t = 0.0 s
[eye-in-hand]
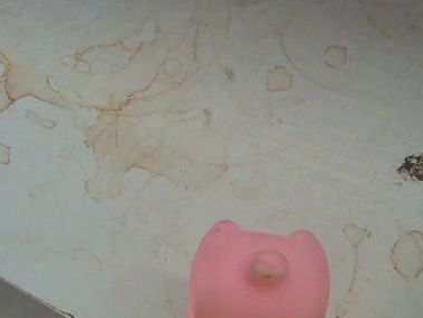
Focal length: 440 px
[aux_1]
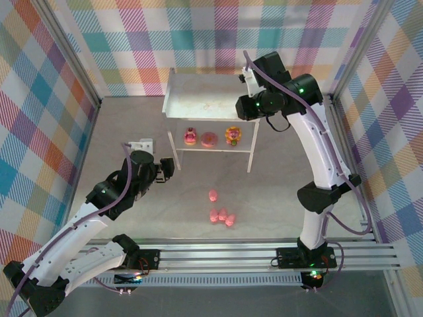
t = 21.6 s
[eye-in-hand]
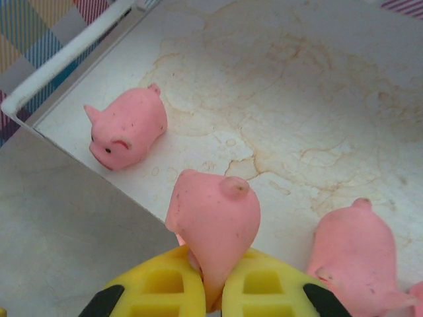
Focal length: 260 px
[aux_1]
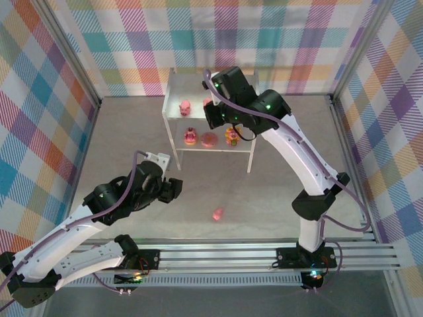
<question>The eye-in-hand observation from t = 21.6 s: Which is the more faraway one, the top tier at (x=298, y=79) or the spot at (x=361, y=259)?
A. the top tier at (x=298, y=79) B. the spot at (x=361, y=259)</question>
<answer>A.</answer>
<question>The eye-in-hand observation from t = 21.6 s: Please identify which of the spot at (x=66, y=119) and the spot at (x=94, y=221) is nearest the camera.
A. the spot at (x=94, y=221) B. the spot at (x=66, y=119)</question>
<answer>B.</answer>
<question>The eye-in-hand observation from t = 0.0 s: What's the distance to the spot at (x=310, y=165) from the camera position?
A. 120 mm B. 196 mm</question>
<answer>A.</answer>
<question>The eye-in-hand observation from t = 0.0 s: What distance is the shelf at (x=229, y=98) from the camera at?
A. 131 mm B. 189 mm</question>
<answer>A.</answer>
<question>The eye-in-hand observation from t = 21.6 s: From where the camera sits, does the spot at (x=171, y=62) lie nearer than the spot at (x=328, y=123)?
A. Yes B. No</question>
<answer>B.</answer>
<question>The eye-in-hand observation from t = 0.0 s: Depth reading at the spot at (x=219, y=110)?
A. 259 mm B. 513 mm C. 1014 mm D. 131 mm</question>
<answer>D.</answer>
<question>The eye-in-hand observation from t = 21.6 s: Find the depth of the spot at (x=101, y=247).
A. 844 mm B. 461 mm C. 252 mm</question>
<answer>B.</answer>
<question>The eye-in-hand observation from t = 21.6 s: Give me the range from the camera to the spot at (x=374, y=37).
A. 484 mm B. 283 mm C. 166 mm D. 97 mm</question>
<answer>C.</answer>
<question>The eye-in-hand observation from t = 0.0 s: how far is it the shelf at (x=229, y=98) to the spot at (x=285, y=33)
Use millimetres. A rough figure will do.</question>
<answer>26 mm</answer>
